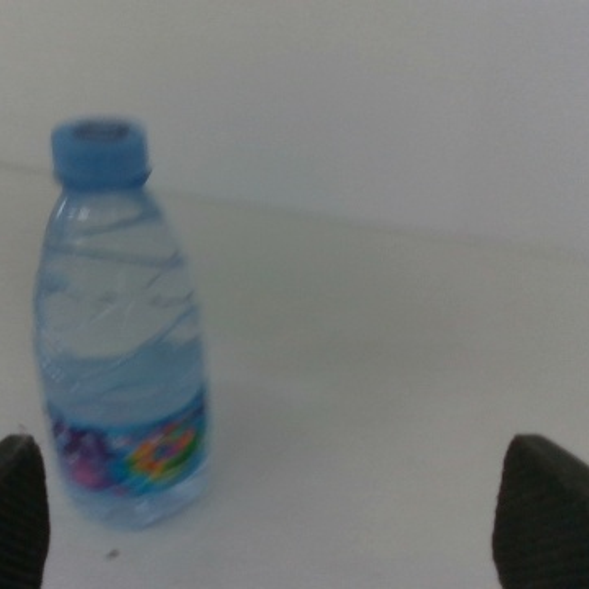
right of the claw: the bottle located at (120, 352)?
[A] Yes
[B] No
[B] No
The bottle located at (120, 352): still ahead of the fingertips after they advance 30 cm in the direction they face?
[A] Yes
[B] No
[B] No
